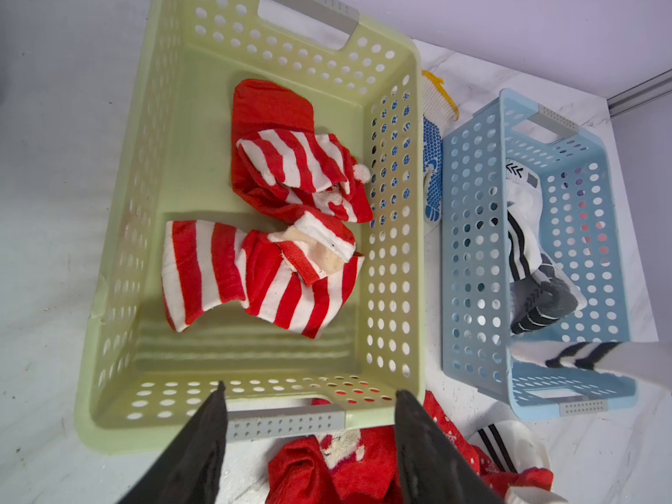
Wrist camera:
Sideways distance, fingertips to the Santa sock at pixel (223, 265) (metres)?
left 0.065 m

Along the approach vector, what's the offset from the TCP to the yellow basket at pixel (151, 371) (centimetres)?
~9.1 cm

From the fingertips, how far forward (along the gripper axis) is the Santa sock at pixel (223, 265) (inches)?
~4.5 in

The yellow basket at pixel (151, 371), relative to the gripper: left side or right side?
left

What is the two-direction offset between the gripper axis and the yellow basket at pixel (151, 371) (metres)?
left 0.123 m, then down 0.091 m

